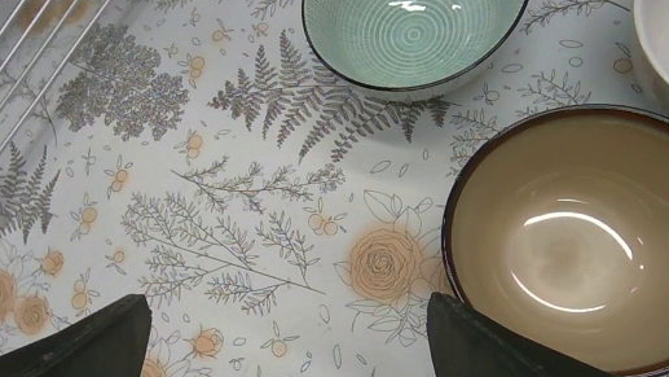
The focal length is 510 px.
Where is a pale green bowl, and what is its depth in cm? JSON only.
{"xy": [410, 4], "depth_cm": 29.1}
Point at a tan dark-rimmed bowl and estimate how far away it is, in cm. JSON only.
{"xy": [573, 228], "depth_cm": 24.6}
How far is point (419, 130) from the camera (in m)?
0.292
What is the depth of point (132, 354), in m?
0.133
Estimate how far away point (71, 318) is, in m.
0.347
